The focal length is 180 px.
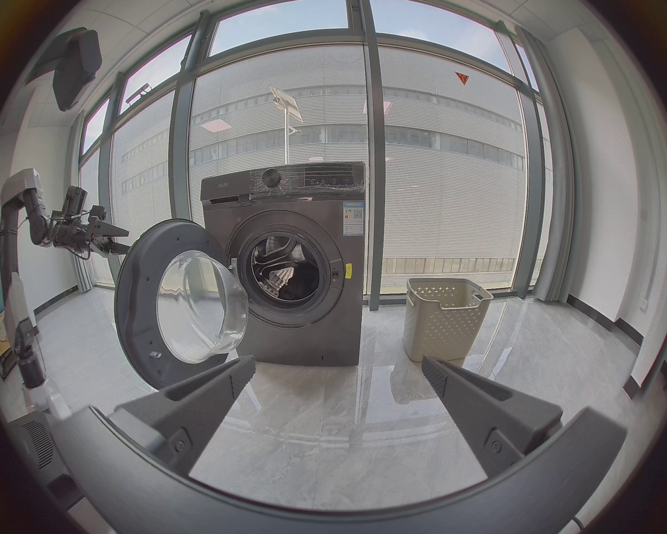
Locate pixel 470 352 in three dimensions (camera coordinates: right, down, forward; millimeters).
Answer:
(723, 456, 760)

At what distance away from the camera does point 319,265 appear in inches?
24.31

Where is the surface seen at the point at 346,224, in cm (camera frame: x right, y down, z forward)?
(3.8, -13.4, 56.4)

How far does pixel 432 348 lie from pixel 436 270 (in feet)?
2.379

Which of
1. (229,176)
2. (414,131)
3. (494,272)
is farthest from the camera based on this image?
(494,272)

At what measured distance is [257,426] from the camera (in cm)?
47.9

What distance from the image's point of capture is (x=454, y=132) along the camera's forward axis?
2.992ft

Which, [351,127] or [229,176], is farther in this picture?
[351,127]

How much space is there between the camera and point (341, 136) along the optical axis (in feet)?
3.326

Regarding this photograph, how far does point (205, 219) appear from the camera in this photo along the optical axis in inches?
22.43

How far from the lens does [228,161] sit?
107.7 cm

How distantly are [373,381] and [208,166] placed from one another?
1728 mm

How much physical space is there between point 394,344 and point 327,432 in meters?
0.566

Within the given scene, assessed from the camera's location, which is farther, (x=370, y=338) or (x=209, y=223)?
(x=370, y=338)

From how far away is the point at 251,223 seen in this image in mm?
574

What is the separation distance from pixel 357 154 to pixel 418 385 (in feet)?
4.303

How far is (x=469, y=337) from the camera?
684 millimetres

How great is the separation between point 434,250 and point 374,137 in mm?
861

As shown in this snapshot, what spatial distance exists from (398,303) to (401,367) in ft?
2.034

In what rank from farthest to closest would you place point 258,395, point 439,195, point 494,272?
1. point 494,272
2. point 439,195
3. point 258,395

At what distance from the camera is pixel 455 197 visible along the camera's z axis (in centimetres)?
107.1

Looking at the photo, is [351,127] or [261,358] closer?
[261,358]

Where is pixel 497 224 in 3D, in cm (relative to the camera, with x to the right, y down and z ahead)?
(131.6, -34.1, 112.4)
